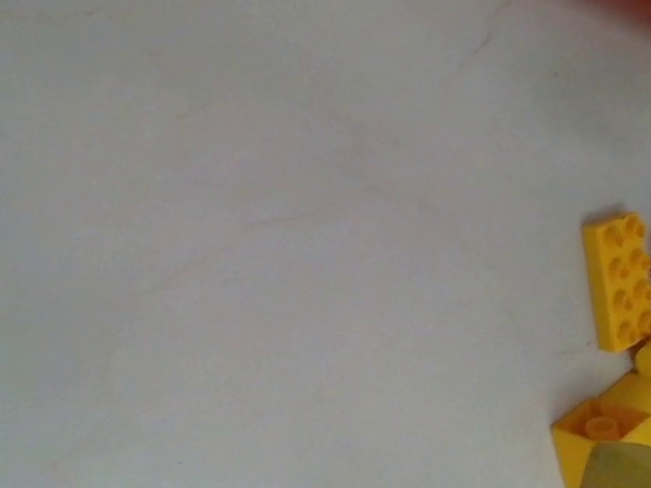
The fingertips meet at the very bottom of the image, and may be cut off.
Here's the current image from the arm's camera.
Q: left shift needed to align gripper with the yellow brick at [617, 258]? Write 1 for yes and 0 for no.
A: 0
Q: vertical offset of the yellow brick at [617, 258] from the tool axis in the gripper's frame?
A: down 5.8 centimetres
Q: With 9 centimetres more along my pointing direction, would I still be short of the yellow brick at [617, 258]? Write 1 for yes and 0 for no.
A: 1
